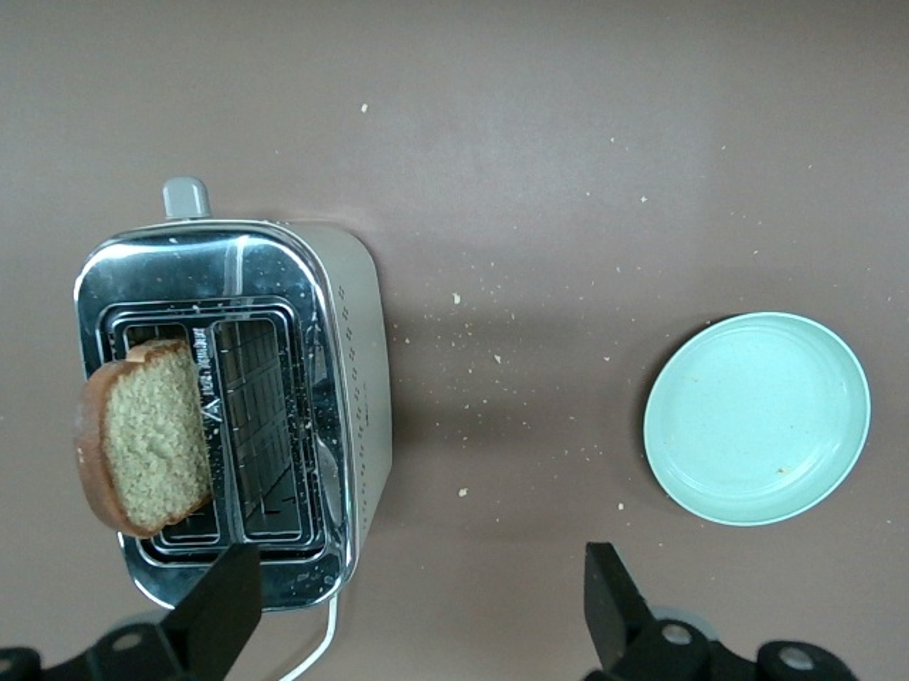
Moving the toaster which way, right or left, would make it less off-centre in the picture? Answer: right
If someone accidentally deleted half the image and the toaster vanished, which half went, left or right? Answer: left
